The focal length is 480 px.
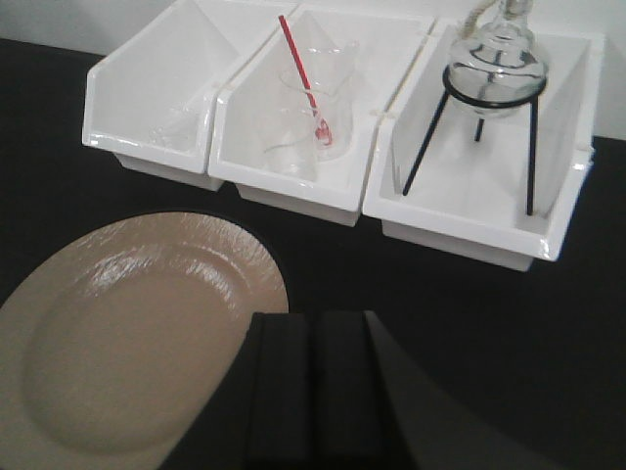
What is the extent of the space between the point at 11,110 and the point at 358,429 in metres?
0.759

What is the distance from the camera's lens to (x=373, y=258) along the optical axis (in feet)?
1.478

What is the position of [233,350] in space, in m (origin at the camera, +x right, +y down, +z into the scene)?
(-0.057, 0.094, 0.346)

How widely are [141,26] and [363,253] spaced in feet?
1.591

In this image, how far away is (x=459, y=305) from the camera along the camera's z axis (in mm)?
412

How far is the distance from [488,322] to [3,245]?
1.589 feet

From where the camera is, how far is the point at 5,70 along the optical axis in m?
0.760

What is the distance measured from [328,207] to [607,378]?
0.263 meters

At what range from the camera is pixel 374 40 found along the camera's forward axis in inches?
21.42

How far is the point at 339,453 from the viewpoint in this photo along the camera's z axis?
0.250ft

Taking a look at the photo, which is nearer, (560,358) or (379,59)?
(560,358)

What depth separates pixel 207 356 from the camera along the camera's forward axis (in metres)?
0.345

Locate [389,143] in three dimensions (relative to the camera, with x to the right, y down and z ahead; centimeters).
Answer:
(6.4, -6.3, 40.1)

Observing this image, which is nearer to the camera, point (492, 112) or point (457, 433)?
point (457, 433)

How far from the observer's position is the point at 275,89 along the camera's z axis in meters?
0.505

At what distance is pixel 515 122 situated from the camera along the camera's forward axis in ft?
1.727

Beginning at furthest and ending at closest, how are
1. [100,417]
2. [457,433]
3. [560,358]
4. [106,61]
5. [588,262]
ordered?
[106,61], [588,262], [560,358], [100,417], [457,433]

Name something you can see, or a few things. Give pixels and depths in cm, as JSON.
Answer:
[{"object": "plate", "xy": [137, 343], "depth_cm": 36.1}]
